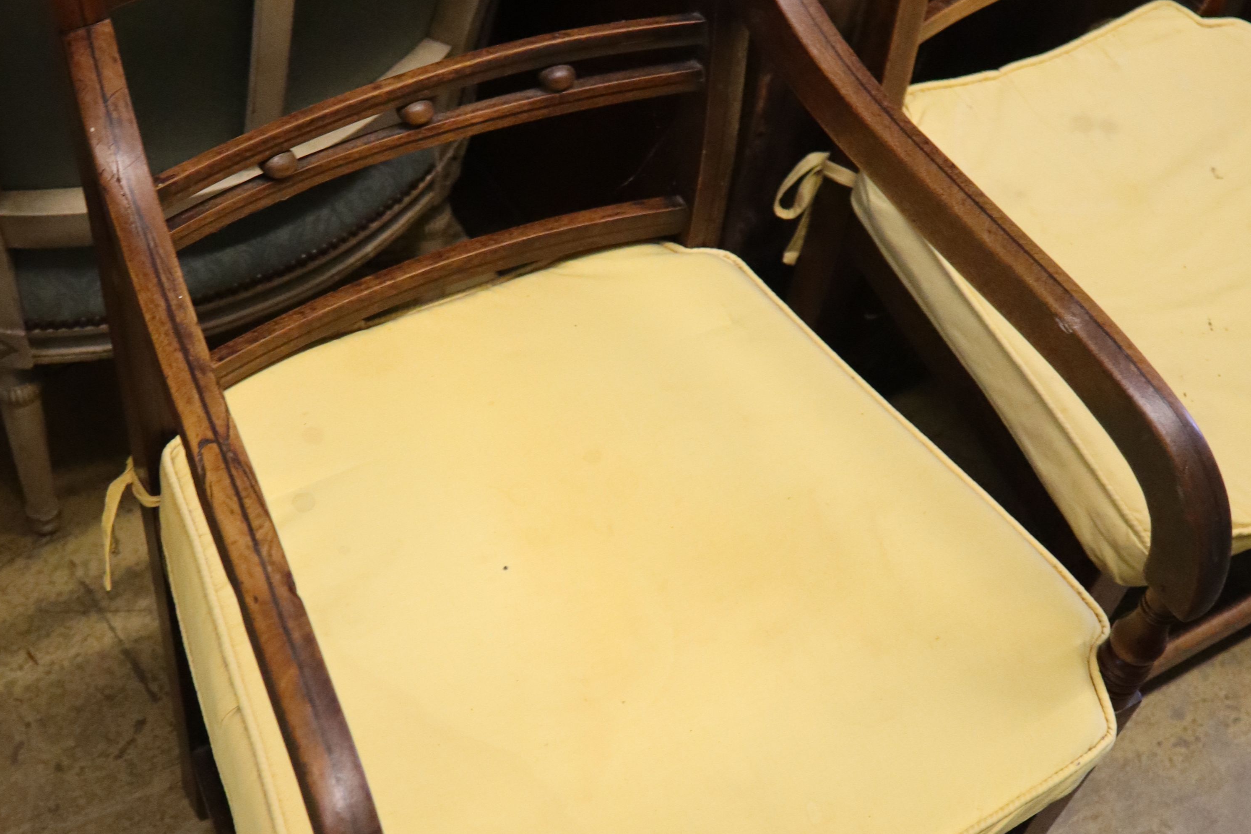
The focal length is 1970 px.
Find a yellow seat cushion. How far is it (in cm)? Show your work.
Location: (630, 647)
Edge pixels: (178, 601), (1098, 684)
Span in the image = sqrt((1098 - 178)^2 + (684 - 601)^2) = 924 px
Real span: about 46.5 cm
Depth = focal length * real span / span in the image = 1970 * 46.5 / 924 = 99.1 cm
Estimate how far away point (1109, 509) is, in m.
1.073
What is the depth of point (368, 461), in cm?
104.2
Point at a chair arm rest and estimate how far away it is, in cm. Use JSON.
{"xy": [245, 559], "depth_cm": 82.8}
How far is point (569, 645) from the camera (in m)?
0.983
